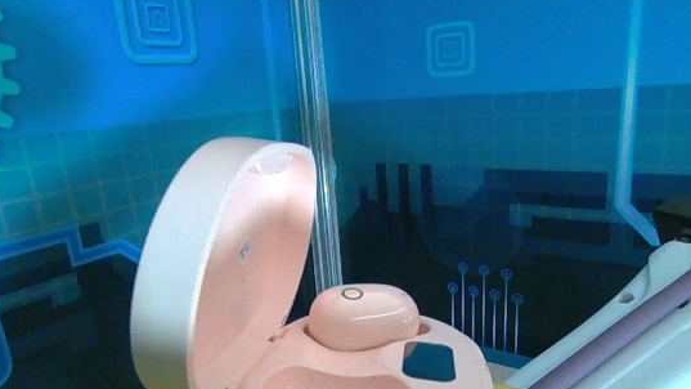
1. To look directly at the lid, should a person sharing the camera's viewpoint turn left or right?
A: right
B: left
B: left
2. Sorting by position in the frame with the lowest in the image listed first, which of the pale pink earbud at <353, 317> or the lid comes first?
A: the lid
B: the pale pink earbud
B: the pale pink earbud
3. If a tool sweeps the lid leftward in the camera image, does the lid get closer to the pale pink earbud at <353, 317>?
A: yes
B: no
B: no
